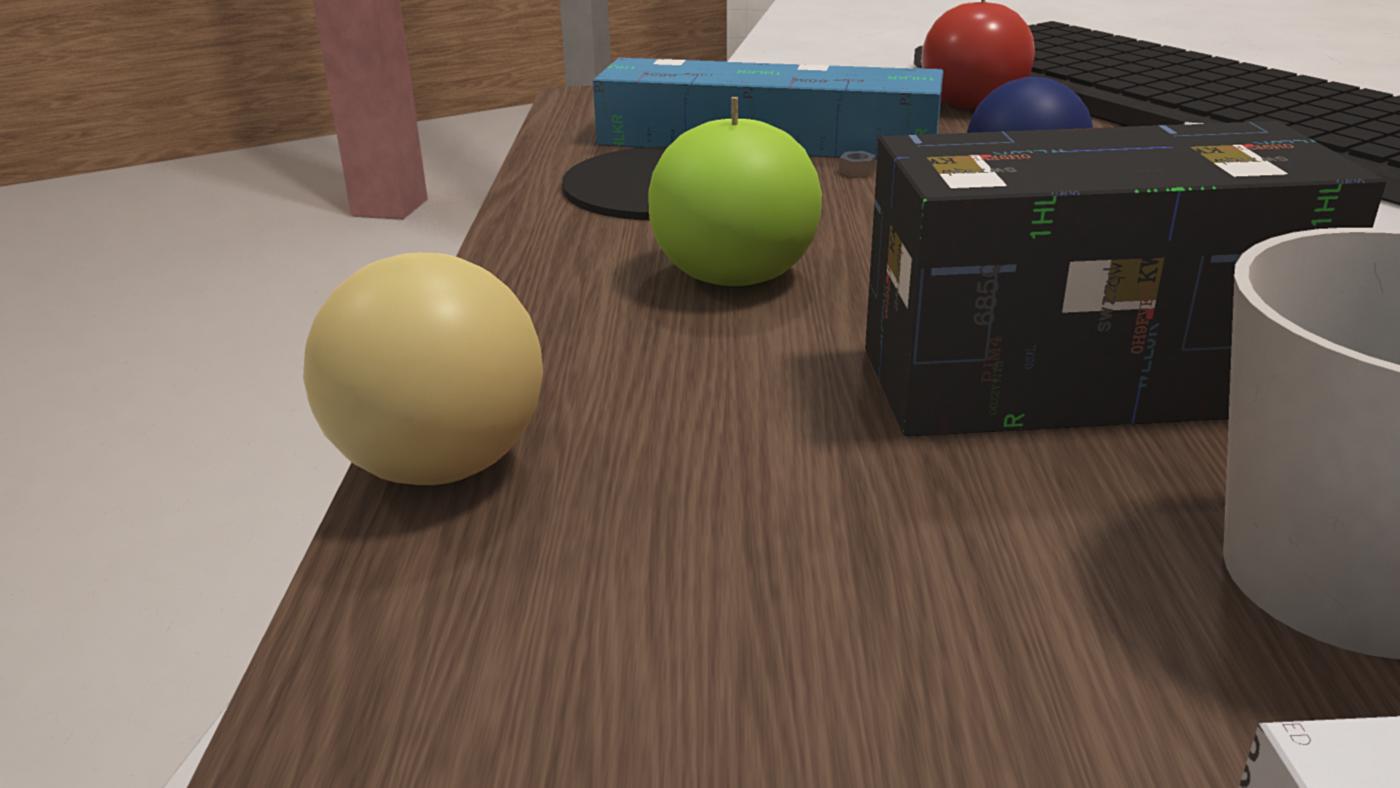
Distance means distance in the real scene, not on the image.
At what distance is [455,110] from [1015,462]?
2.724 m

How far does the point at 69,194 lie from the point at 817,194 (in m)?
2.419

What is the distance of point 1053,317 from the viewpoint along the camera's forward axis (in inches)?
13.19

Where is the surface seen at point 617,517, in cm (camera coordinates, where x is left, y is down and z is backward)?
(2.3, 3.5, -31.8)

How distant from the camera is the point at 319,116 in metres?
2.706

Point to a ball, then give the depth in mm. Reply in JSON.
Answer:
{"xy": [422, 368], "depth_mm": 293}

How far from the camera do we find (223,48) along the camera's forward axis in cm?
254.1

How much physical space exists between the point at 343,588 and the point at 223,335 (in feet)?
5.406

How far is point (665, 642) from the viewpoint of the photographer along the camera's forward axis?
27.3 centimetres

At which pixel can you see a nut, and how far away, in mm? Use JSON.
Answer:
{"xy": [857, 164], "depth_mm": 562}

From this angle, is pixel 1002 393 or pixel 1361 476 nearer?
pixel 1361 476

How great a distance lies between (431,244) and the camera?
2114 millimetres

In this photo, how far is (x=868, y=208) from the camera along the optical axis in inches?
20.79

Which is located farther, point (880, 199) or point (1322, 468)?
point (880, 199)

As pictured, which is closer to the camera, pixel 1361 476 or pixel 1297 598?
pixel 1361 476

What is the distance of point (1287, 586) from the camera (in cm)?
26.9

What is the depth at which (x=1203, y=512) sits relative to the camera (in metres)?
0.316

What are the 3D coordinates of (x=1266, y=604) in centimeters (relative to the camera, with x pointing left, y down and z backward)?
(-13.9, 5.2, -27.8)

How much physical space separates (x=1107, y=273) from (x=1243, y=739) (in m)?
0.139
